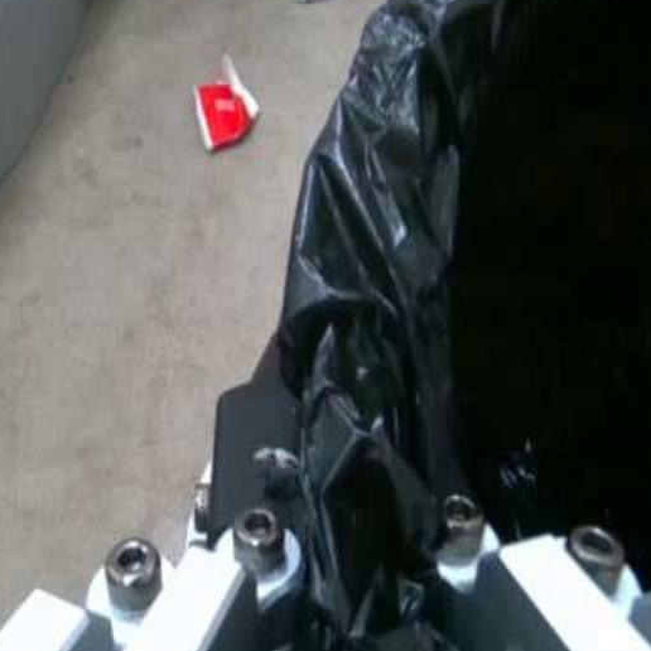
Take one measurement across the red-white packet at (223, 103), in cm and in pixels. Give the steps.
Actual size ≈ 8.8 cm
Edges: (198, 119), (246, 89)
Size in pixels = √((246 − 198)² + (119 − 89)²) = 57 px
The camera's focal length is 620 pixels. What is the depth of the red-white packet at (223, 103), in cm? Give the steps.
Depth = focal length × actual size ÷ size in pixels = 620 × 8.8 ÷ 57 = 95.7 cm
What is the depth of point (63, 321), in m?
0.744
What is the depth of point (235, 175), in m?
0.900
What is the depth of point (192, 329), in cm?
71.8
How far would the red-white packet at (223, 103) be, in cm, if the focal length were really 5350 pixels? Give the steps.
Depth = focal length × actual size ÷ size in pixels = 5350 × 8.8 ÷ 57 = 826.0 cm
